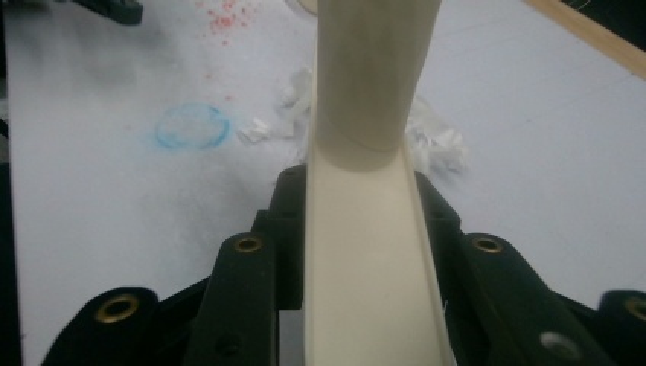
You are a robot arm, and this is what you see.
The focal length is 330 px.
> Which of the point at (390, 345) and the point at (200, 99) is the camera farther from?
the point at (200, 99)
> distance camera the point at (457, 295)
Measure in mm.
71 mm
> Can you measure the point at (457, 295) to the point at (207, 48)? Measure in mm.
276 mm
